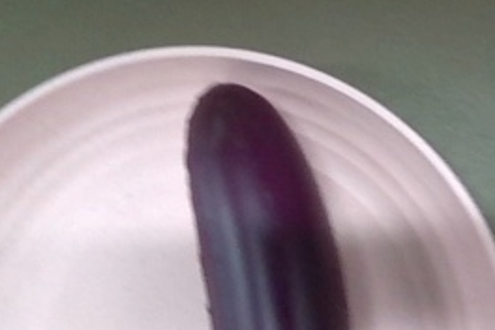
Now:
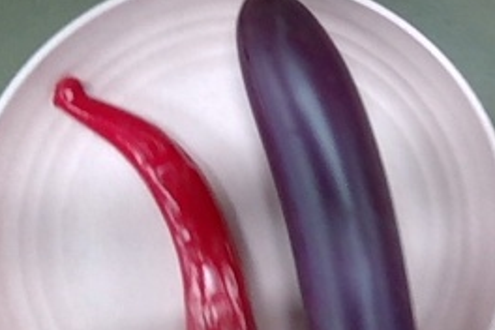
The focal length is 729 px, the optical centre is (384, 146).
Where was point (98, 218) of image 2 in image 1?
[38, 312]
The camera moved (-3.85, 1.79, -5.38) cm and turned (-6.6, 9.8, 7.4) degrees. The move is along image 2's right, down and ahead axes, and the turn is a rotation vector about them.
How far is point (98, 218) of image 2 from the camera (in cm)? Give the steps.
Same point in image 1: (38, 312)
Lens distortion: small
With the camera's turn undone = (38, 312) rotated by (6.6, -9.8, -7.4) degrees = (-97, 292)
Disparity in x = -97 - 98 = -195 px
Pixels from centre = -97 - 384 = -481 px
Depth = (focal length · move right - pixels from centre · move ahead) / disparity = (729 · (-3.85) - (-481) · (-5.38)) / (-195) = (-2806.65 - 2587.78) / (-195) = -5394.43 / (-195) = 27.7 cm
